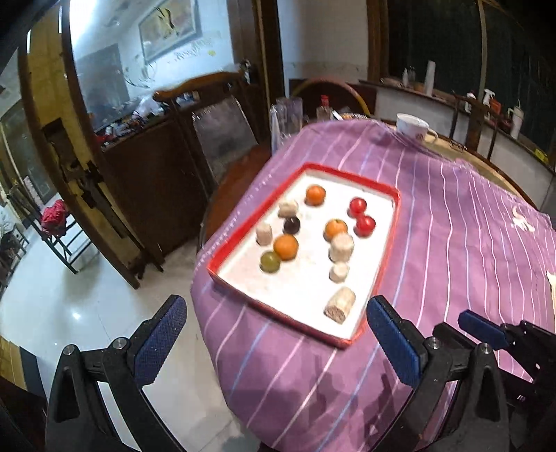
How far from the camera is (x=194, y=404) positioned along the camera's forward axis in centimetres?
70.6

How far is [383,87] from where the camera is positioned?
3.956 feet

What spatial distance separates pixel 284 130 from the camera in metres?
0.618

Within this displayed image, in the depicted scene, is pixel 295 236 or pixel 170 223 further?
pixel 170 223

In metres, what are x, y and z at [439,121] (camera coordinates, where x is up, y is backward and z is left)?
(0.835, -1.074, -1.208)

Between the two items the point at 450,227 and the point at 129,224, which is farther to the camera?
the point at 129,224

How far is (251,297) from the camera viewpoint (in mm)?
233

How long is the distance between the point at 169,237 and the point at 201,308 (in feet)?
3.738

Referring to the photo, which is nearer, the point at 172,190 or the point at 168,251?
the point at 172,190

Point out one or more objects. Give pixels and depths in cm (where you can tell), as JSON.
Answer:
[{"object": "red-rimmed white tray", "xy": [370, 255], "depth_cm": 28.9}, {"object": "tiled floor", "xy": [70, 313]}]

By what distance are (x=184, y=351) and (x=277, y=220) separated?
0.955 meters

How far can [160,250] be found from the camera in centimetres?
124.9

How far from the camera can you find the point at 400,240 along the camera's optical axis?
0.302 metres

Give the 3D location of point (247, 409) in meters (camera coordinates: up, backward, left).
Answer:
(-0.206, -0.187, 0.034)

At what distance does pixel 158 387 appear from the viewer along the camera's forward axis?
0.747m

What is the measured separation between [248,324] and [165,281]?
118.8 cm

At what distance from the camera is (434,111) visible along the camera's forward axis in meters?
1.063

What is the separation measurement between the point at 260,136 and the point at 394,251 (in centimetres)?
84.8
